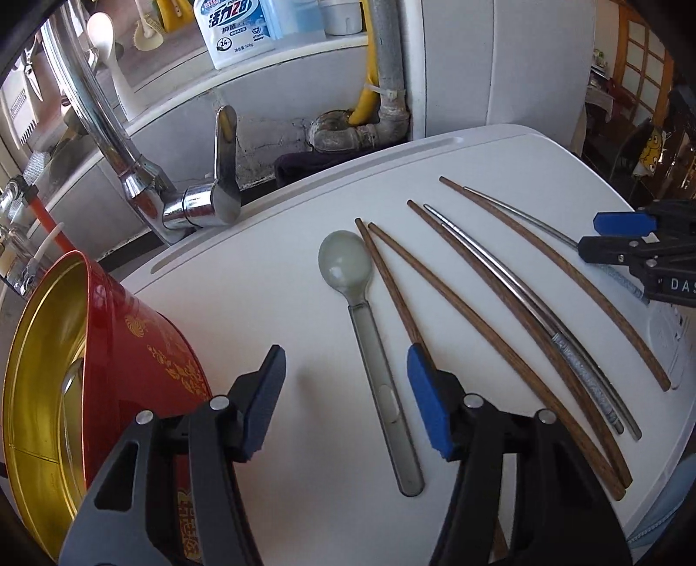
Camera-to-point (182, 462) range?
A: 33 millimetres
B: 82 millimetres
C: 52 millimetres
B
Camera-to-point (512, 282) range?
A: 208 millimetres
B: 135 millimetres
B
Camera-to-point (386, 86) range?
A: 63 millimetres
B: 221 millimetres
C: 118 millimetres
B
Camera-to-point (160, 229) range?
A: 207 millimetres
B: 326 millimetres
A
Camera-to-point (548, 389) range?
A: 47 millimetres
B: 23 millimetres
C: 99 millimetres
C
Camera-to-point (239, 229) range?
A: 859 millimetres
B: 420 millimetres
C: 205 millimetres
C
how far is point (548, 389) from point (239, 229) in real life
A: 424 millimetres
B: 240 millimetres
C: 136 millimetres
B
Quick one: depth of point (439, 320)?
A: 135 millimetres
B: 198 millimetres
A
